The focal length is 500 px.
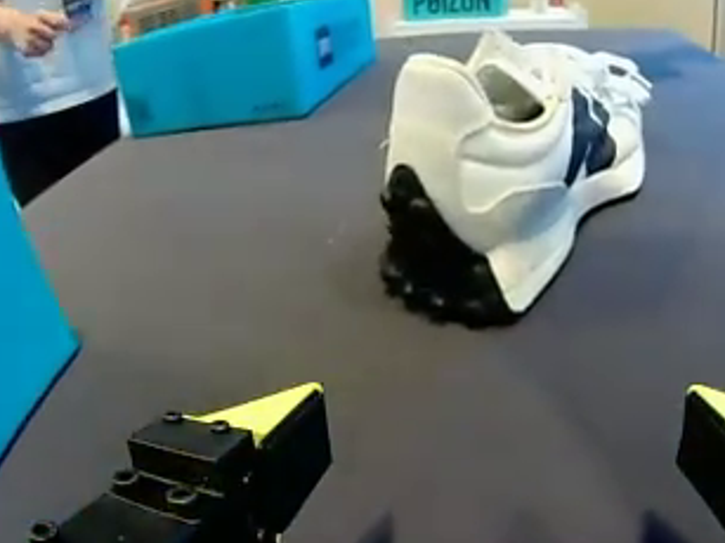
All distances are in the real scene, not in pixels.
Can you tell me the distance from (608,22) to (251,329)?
7.421 ft

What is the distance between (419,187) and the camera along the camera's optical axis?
215mm

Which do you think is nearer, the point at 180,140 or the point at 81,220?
the point at 81,220

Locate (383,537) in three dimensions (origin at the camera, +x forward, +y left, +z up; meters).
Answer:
(0.158, -0.001, -0.092)

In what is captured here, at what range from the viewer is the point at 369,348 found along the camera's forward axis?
24.2cm

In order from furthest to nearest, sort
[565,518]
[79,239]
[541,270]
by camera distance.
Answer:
[79,239], [541,270], [565,518]

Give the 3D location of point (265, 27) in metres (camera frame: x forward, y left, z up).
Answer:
(0.542, 0.131, 0.281)

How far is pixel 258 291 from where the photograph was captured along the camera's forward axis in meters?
0.30

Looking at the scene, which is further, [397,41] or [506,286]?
[397,41]

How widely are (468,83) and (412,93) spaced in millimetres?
26

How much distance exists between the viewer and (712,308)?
20.6 centimetres

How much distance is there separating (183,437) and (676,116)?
1.743ft

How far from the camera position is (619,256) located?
0.849ft

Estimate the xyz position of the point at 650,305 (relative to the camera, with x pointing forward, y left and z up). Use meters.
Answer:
(0.219, -0.141, -0.020)

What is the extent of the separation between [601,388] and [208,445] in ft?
0.55

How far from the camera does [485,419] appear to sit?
19.1cm

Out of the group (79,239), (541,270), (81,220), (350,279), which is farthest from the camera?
(81,220)

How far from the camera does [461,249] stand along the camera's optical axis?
0.22 meters

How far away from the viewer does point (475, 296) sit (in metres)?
0.23

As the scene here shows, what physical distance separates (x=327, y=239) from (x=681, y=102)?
0.44m

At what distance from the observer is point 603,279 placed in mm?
246

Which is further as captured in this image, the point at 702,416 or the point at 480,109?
the point at 480,109

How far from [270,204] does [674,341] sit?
1.020ft
